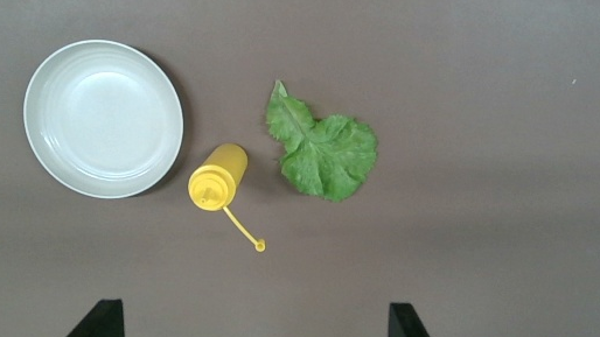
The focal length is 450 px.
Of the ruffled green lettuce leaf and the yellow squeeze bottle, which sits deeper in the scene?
The ruffled green lettuce leaf
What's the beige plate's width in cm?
Around 19.7 cm
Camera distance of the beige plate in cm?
Around 57.4 cm
